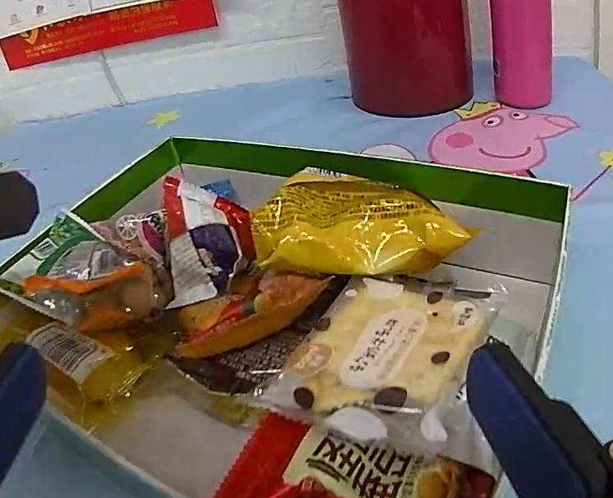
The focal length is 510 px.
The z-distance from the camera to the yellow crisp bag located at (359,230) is 21.1 cm.
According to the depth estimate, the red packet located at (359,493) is 16.1 cm from the camera.
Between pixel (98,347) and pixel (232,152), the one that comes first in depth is pixel (98,347).
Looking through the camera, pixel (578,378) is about 22.0 cm away.
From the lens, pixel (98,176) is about 49.1 cm away.
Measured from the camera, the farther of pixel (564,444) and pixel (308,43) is pixel (308,43).
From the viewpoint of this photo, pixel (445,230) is 20.5 cm away.
